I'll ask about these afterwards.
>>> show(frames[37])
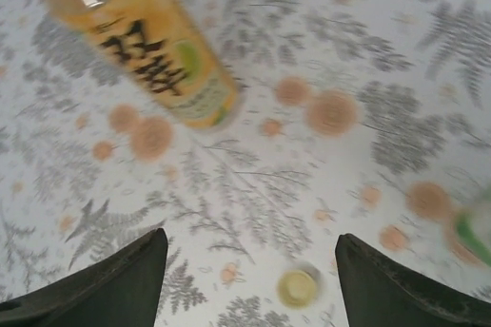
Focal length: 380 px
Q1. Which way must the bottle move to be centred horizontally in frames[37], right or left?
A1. right

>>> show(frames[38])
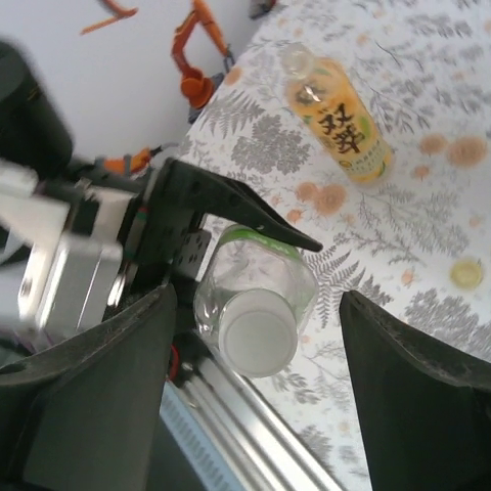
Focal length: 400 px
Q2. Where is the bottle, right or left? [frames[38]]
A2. right

